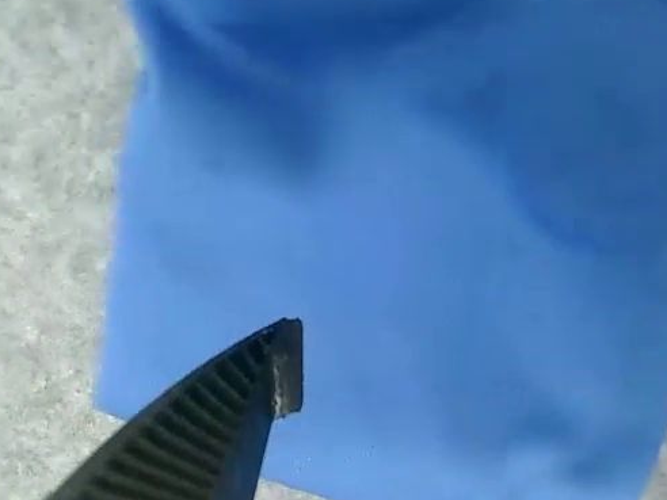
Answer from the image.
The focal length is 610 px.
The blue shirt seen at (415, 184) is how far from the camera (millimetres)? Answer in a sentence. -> In camera coordinates, the blue shirt seen at (415, 184) has a depth of 163 mm.
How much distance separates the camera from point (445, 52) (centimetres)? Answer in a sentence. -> The depth of point (445, 52) is 15.1 cm.
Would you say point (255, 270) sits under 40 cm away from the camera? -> Yes
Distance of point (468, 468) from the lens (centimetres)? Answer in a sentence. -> In camera coordinates, point (468, 468) has a depth of 19.0 cm.
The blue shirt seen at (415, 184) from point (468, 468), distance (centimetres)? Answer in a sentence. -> Going straight from the blue shirt seen at (415, 184) to point (468, 468) covers 9.2 cm.
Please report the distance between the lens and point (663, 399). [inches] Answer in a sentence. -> The depth of point (663, 399) is 6.8 in.
